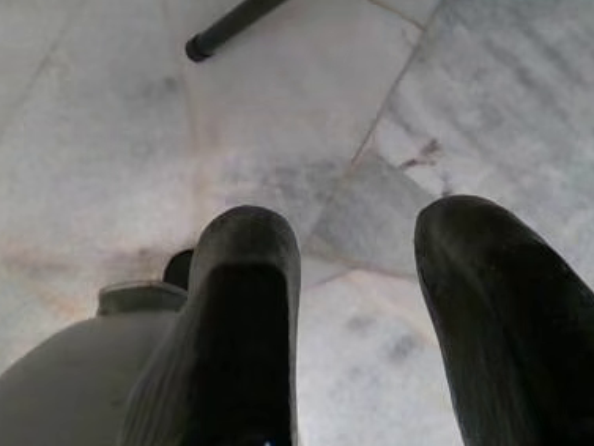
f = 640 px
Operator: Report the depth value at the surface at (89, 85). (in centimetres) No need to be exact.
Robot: 61 cm
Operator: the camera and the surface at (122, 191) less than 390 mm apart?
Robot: no
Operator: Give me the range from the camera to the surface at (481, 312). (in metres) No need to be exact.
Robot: 0.07 m
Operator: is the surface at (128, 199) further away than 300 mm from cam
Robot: yes
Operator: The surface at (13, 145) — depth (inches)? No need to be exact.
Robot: 24 in
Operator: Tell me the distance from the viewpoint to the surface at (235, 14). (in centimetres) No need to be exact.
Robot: 56 cm
